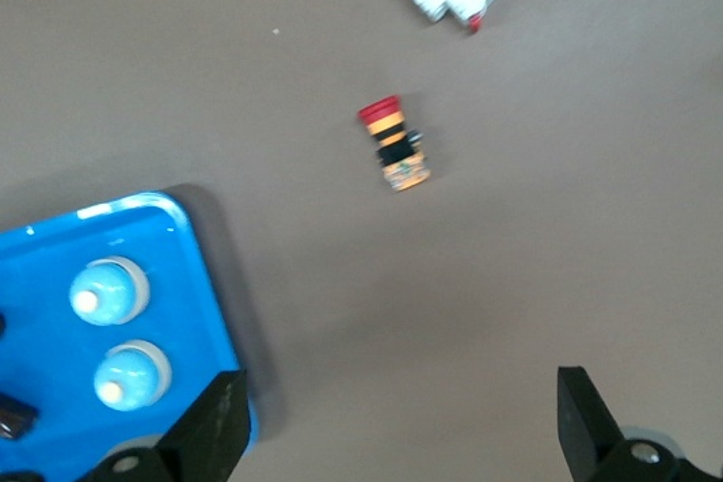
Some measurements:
To reach the tray near [202, 321], the hand has to go left.
Along the tool axis, the tray near [202, 321] sits beyond the tool tip by 0.336 metres.
